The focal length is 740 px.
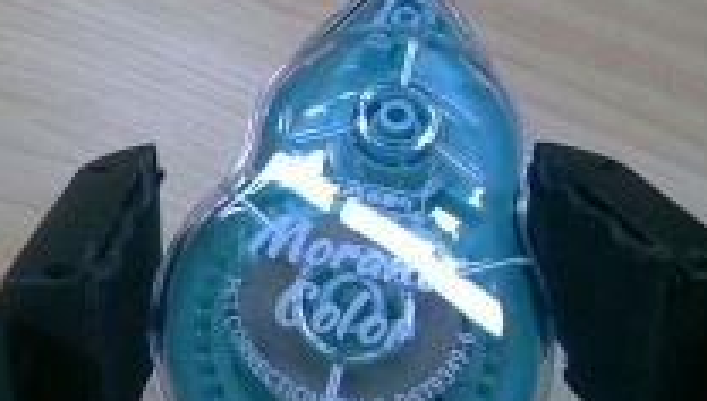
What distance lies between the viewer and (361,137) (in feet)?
0.300

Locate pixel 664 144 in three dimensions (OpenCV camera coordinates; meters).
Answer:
(0.086, -0.016, 0.214)

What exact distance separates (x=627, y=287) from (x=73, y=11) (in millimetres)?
203

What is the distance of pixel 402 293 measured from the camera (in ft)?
0.290

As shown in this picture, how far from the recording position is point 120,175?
3.53 inches

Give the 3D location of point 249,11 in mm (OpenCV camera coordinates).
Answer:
(-33, -60, 231)

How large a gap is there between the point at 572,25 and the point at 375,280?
17.0cm

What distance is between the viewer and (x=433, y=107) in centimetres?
9.3

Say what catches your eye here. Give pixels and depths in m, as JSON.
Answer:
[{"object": "teal correction tape dispenser", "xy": [351, 300], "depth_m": 0.088}]

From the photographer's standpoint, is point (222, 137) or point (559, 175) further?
point (222, 137)

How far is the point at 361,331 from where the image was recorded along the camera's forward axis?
0.286ft

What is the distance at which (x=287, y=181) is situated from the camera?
91 millimetres

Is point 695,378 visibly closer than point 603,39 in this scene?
Yes

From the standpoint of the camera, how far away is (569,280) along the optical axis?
91 mm

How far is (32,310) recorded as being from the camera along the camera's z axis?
68 mm

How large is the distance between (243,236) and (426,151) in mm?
25

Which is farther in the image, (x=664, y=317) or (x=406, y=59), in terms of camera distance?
(x=406, y=59)

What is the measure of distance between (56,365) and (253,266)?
1.05 inches
